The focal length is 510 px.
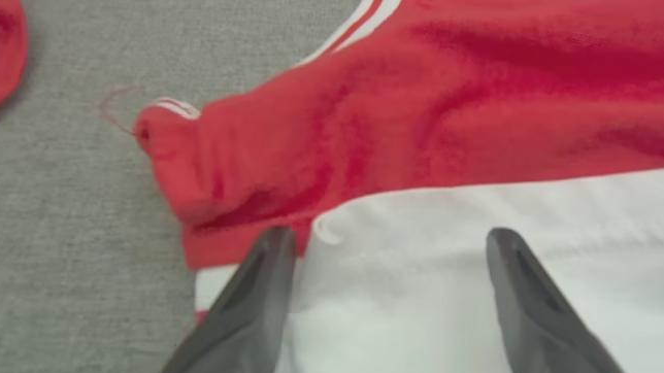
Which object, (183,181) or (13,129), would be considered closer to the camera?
(183,181)

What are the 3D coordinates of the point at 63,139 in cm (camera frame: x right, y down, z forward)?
(-7.5, -1.3, 15.2)

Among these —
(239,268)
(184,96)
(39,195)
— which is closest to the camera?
(239,268)

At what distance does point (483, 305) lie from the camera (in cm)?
10.3

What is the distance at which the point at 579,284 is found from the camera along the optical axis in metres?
0.10

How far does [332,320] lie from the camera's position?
106 millimetres

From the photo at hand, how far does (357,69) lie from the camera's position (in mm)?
128

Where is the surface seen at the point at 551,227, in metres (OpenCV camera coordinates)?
(0.050, 0.009, 0.110)

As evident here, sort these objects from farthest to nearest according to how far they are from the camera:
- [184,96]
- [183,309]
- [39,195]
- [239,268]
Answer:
[184,96] → [39,195] → [183,309] → [239,268]

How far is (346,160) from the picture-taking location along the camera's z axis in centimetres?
12.5

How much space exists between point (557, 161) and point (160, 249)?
0.329 ft

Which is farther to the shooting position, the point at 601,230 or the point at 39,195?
the point at 39,195

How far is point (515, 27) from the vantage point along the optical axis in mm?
129

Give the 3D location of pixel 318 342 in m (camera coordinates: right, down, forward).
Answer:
(-0.003, 0.032, 0.104)

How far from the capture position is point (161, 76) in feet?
0.56

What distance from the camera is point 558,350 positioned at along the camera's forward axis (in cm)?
7.0

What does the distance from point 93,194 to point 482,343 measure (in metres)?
0.10

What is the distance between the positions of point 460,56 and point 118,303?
102mm

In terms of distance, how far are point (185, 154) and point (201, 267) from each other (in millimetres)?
27

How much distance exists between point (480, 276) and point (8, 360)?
0.10 metres

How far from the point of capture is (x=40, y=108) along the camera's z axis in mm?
162

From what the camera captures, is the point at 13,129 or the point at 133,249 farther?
the point at 13,129
